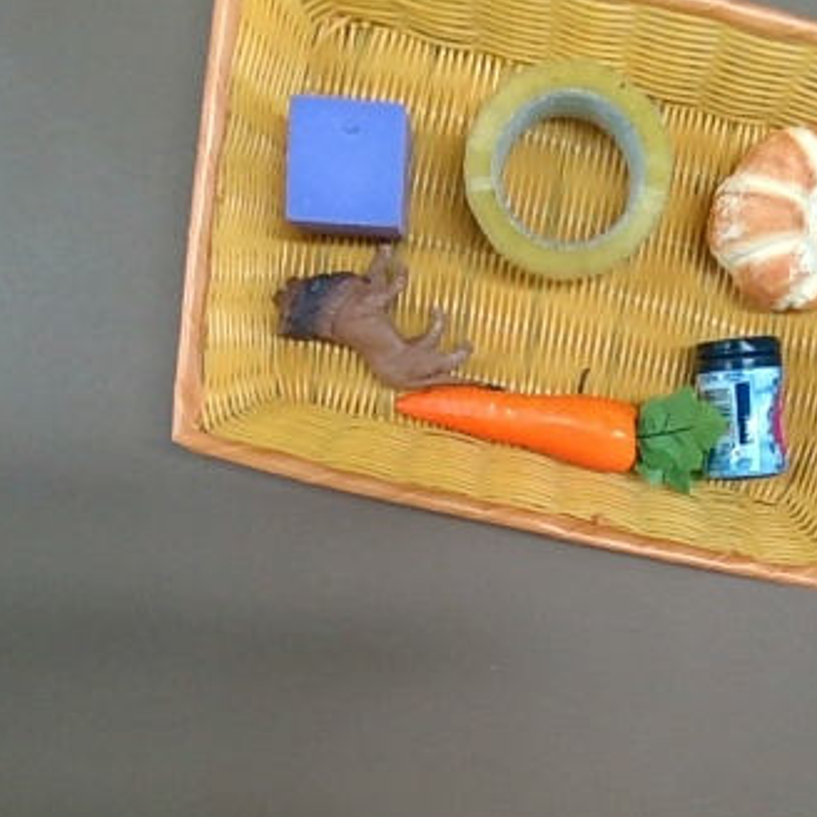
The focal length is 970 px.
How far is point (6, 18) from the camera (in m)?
0.542
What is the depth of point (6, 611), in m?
0.593
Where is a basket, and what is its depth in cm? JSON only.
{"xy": [419, 21], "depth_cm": 52.7}
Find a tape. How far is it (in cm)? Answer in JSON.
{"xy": [581, 90], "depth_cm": 50.7}
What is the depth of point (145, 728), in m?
0.606
